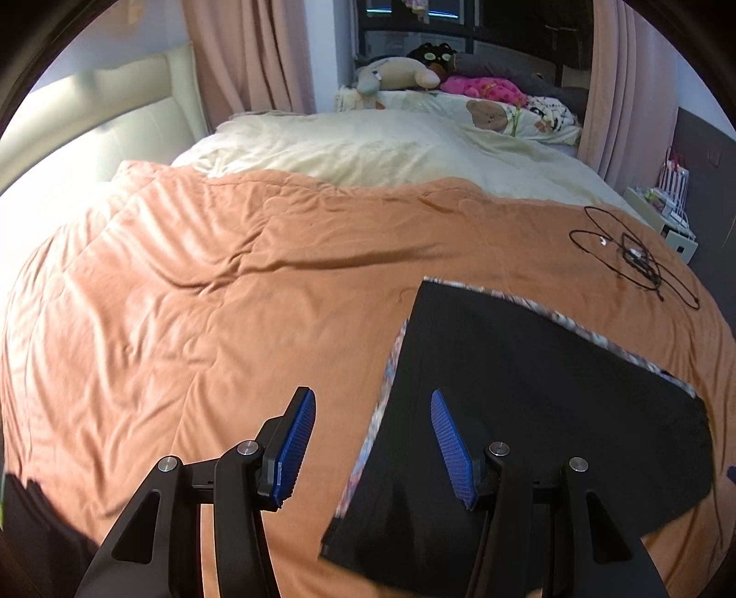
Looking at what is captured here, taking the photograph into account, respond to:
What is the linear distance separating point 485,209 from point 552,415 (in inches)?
15.31

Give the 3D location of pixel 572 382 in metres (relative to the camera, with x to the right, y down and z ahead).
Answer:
(0.215, 0.068, 0.238)

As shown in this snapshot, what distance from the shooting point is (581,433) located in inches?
8.13

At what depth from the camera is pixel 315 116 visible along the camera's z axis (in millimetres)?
796

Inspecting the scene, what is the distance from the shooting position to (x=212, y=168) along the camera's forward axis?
563 millimetres

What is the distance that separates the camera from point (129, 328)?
298 mm

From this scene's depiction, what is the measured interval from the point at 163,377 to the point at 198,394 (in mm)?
67

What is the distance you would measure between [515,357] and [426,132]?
661 mm

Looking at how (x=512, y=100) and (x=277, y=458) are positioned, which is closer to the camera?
(x=277, y=458)

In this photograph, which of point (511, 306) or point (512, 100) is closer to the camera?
point (511, 306)

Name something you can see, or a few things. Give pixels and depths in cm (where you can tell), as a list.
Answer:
- tangled black cable (635,258)
- black pants (529,414): 22.4 cm
- white headboard (92,124)
- cream duvet (368,147): 55.5 cm
- orange blanket (207,299): 35.0 cm
- bedside cabinet (651,211)

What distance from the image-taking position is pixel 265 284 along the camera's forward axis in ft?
1.19

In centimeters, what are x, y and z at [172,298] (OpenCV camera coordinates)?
(-28.8, -2.9, 34.3)

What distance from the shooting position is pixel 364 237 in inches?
16.34

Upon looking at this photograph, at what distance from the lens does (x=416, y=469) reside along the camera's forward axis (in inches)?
8.43

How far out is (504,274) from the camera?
0.36 metres

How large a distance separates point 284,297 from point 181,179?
0.44 metres

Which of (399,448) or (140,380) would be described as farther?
(140,380)
